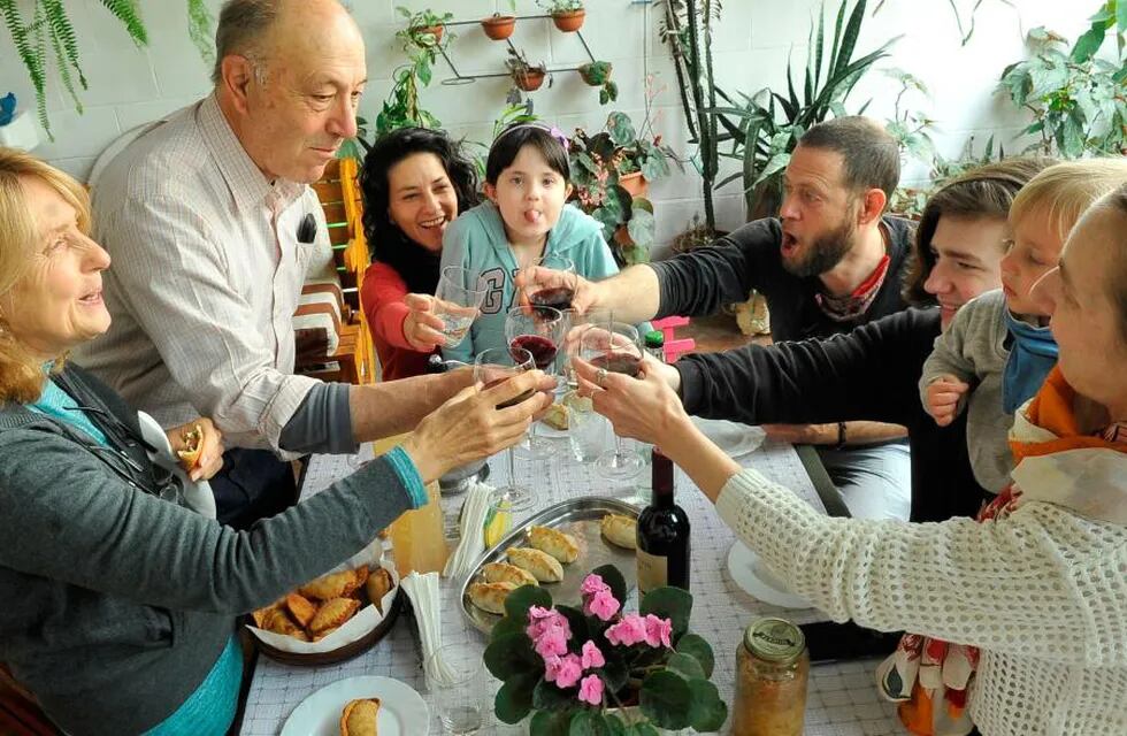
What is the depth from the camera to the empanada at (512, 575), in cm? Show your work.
Opposite edges: (481, 573), (536, 580)
True size parallel to the image plane ≈ 8.9 cm
Apparent size = √((536 − 481)² + (580 − 573)²) = 55 px
Focal length ≈ 810 px
Depth = focal length × true size ÷ apparent size = 810 × 8.9 ÷ 55 = 131.1 cm
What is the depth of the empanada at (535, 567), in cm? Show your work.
Opposite edges: (509, 547), (561, 581)
True size parallel to the image plane ≈ 10.2 cm
Apparent size = √((561 − 509)² + (581 − 547)²) = 62 px
Depth = focal length × true size ÷ apparent size = 810 × 10.2 ÷ 62 = 133.3 cm
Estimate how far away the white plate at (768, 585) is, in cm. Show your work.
Opposite edges: (734, 542), (808, 609)
True size parallel to the image plane ≈ 16.2 cm
Apparent size = √((808 − 734)² + (609 − 542)²) = 100 px
Depth = focal length × true size ÷ apparent size = 810 × 16.2 ÷ 100 = 131.2 cm
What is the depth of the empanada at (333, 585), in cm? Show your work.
Opposite edges: (298, 591), (367, 577)
True size parallel to the image plane ≈ 11.2 cm
Apparent size = √((367 − 298)² + (591 − 577)²) = 70 px
Depth = focal length × true size ÷ apparent size = 810 × 11.2 ÷ 70 = 129.6 cm
